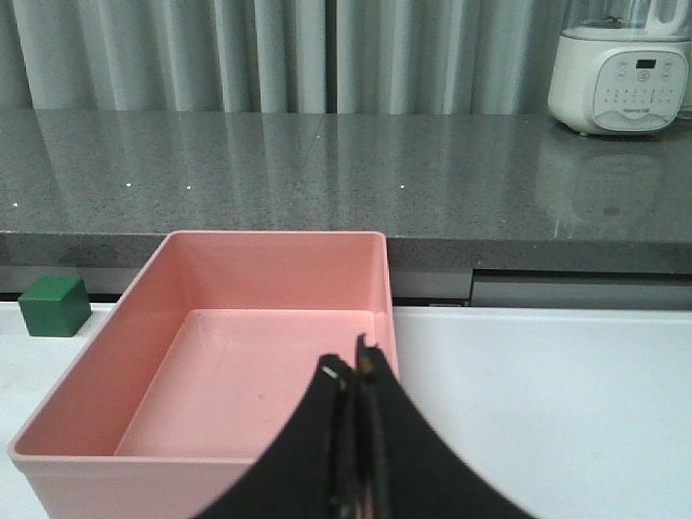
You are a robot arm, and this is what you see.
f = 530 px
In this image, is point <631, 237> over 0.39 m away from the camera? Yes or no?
Yes
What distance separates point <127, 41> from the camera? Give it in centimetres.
113.5
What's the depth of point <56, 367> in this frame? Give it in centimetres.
54.1
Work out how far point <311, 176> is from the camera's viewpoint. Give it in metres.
0.784
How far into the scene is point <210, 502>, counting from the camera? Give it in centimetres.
33.2
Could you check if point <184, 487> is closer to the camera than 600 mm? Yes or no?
Yes
